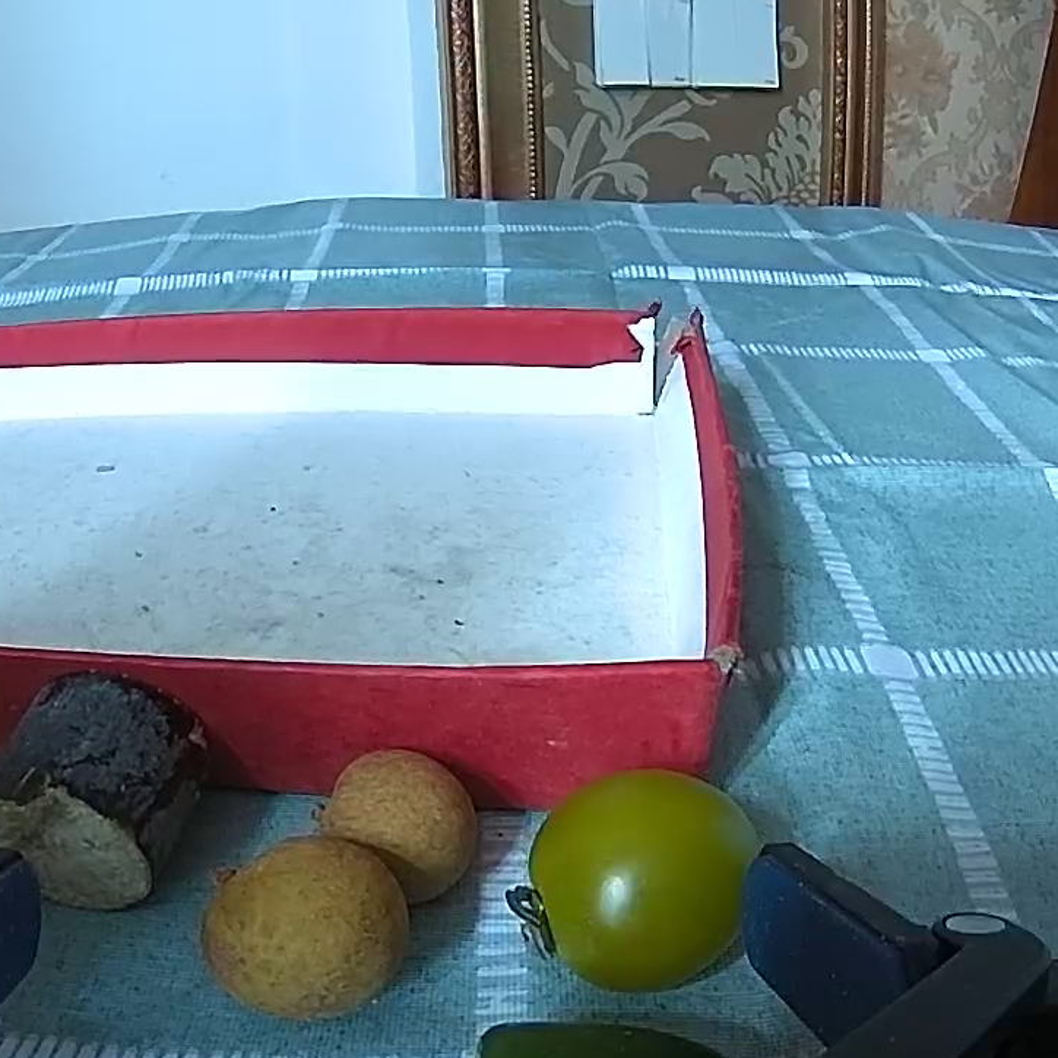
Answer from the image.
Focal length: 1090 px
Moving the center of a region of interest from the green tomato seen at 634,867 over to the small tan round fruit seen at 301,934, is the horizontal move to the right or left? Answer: left
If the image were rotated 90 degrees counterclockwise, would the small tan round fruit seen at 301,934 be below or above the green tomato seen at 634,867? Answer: below
